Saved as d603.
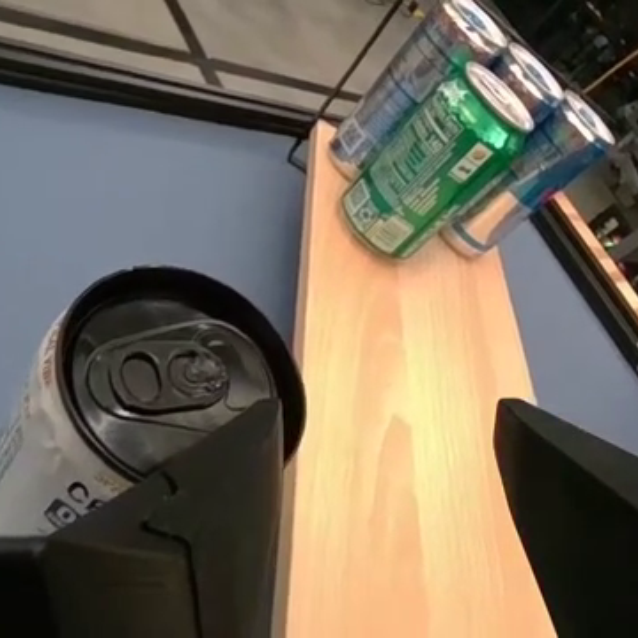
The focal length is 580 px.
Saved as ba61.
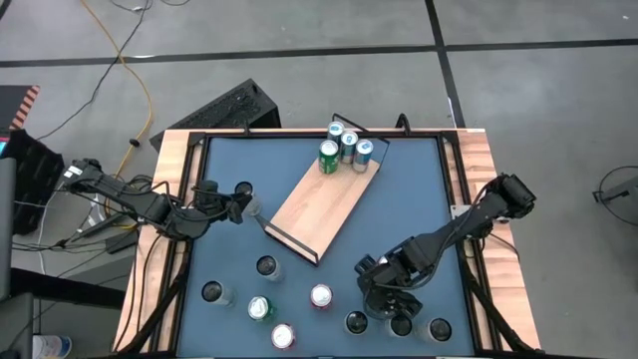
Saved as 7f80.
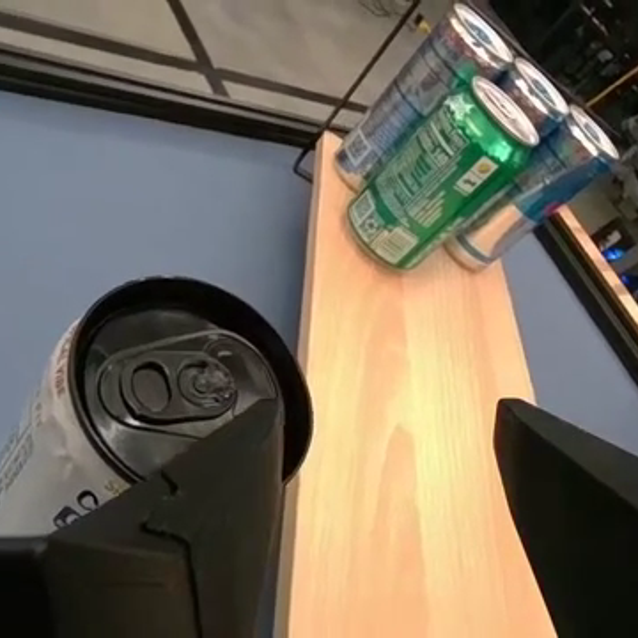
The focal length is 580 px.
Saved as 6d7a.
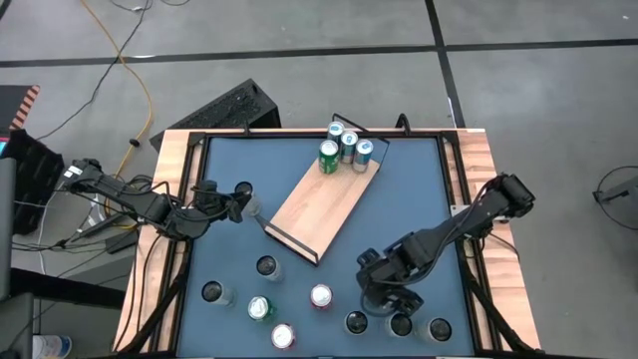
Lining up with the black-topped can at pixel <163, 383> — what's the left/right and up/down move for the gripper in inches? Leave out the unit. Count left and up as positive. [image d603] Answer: (1.7, 0.2)
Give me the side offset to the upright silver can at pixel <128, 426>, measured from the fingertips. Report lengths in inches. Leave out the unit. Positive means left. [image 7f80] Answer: 1.9
